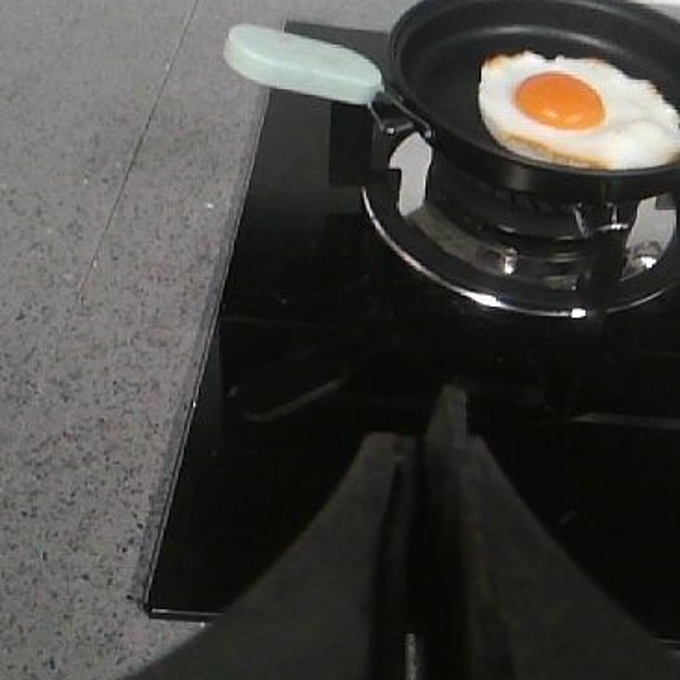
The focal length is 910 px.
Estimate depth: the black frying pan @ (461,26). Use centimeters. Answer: 46.5 centimeters
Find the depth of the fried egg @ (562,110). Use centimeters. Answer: 41.3 centimeters
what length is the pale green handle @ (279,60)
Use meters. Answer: 0.063 meters
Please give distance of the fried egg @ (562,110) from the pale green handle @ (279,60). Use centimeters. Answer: 13.6 centimeters
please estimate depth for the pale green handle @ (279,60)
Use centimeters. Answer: 34.3 centimeters
